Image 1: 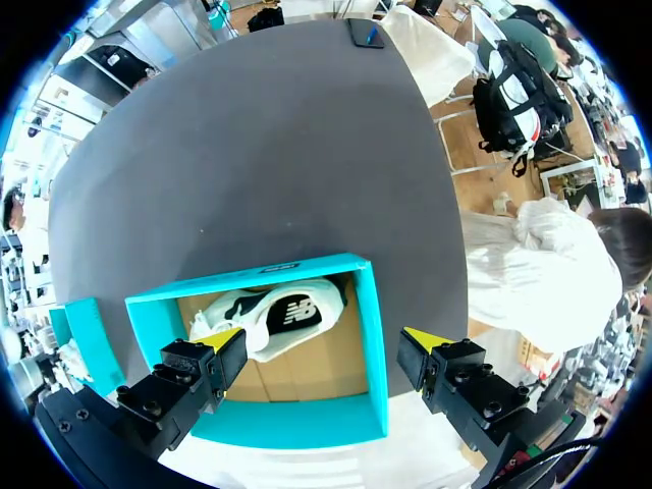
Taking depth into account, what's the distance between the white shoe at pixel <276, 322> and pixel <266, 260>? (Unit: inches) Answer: about 4.3 inches
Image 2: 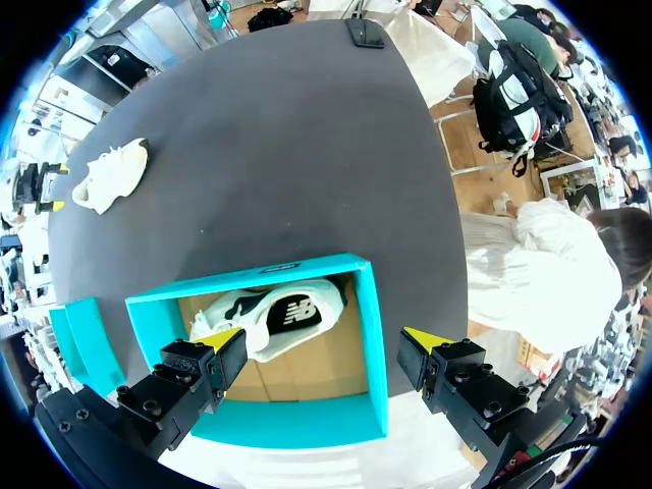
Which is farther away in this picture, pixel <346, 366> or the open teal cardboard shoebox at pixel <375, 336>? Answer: pixel <346, 366>
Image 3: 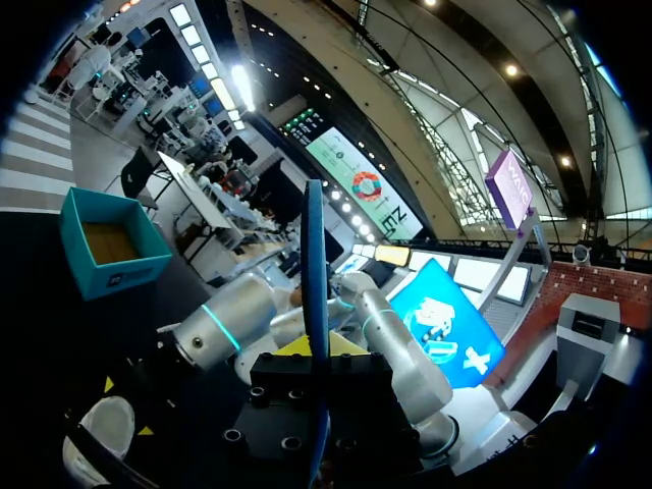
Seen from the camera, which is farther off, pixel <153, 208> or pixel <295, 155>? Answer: pixel <295, 155>
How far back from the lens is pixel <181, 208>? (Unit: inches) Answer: about 101.9 inches
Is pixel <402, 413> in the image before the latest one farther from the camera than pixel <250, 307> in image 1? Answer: yes
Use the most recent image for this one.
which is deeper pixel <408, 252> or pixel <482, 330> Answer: pixel <408, 252>
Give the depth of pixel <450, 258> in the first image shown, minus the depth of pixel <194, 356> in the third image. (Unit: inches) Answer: 4.7 inches
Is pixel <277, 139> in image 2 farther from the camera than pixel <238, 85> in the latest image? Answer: no
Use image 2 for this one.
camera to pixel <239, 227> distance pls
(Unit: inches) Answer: about 14.2 inches
